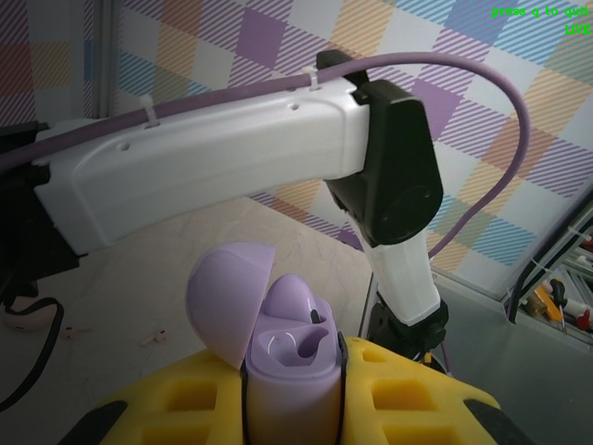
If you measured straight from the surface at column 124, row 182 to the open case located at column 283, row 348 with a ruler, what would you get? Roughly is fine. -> 14 cm
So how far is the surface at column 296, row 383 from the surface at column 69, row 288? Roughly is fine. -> 50 cm
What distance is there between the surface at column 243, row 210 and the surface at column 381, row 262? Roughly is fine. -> 45 cm
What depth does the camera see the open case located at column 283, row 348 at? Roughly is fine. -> 8 cm
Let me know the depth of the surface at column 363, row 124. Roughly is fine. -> 21 cm
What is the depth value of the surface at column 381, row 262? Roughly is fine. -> 33 cm
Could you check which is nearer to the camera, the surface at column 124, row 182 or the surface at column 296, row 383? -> the surface at column 296, row 383
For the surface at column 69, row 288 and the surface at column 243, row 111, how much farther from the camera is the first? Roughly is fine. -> 27 cm
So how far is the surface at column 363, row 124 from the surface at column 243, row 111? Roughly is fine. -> 7 cm
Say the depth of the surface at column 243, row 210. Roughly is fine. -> 75 cm
